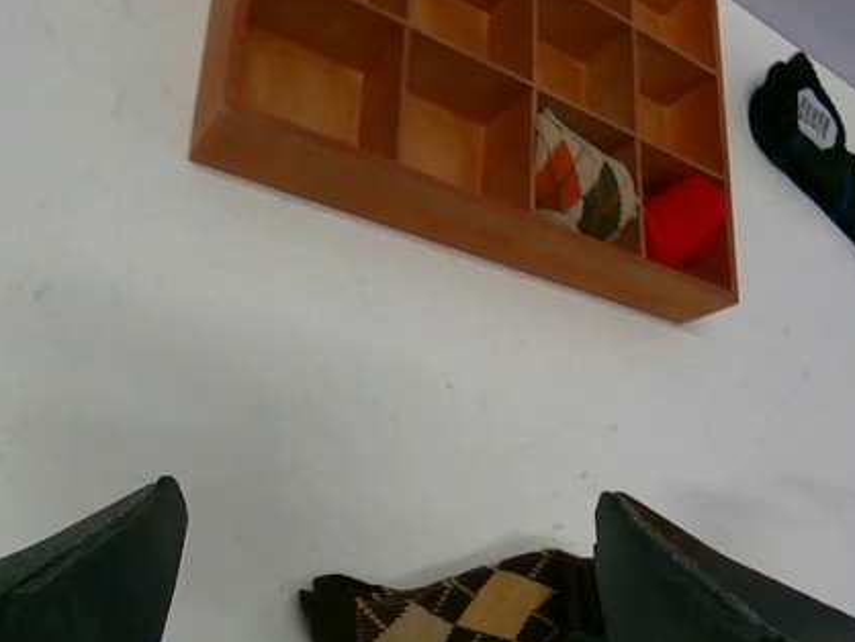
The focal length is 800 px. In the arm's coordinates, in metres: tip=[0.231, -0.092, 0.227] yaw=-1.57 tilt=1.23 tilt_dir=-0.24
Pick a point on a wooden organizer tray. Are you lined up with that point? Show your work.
Wooden organizer tray: at (387, 56)
Spot straight below the gripper: (113, 574)
Gap right in the picture ~ 0.100 m
Gap up in the picture ~ 0.271 m
Picture right, in the arm's axes = (cos(yaw), sin(yaw)) = (cos(-1.57), sin(-1.57)) = (0.001, -1.000)
Picture up, in the arm's axes = (-sin(yaw), cos(yaw)) = (1.000, 0.001)
Move = gap right * picture right + gap up * picture up = 0.100 * (0.001, -1.000) + 0.271 * (1.000, 0.001) = (0.271, -0.100) m
Goal = tip + move = (0.231, -0.092) + (0.271, -0.100) = (0.502, -0.192) m
Distance to move = sqrt(0.271**2 + (-0.100)**2) = 0.289 m
Lined up (within 0.02 m)? 0.289 >= 0.02, so no
